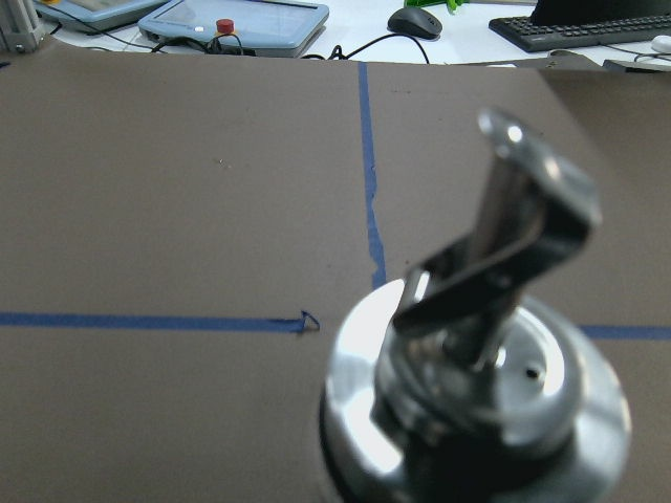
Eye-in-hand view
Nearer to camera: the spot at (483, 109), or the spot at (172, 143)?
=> The spot at (172, 143).
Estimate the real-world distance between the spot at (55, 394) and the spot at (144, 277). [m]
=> 0.089 metres.
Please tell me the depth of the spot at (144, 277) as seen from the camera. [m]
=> 0.318 metres.
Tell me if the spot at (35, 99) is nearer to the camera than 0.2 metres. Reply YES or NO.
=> NO.
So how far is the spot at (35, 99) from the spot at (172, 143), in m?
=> 0.169 metres.
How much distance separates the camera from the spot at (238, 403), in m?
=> 0.256 metres.
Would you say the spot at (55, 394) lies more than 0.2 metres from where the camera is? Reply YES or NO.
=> YES.
